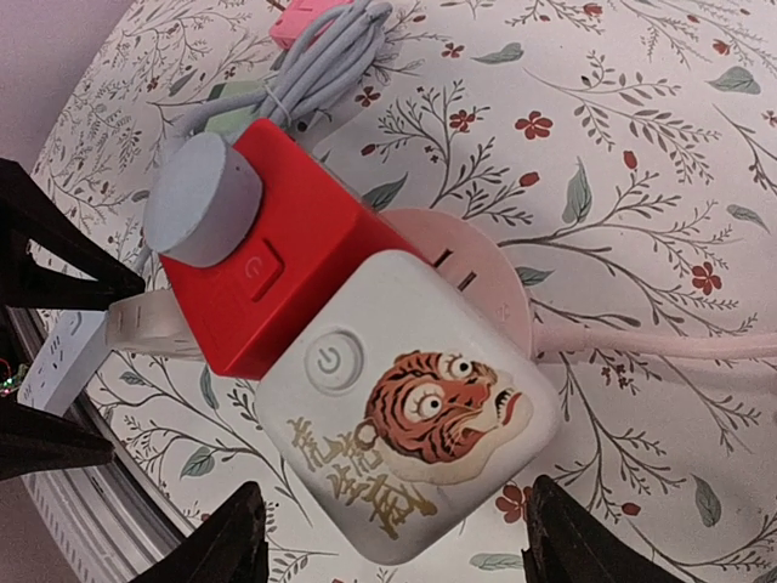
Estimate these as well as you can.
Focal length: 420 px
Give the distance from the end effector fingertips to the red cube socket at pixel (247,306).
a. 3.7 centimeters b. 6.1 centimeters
b. 6.1 centimeters
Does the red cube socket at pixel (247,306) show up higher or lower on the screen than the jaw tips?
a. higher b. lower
a. higher
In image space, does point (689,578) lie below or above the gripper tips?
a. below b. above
a. below
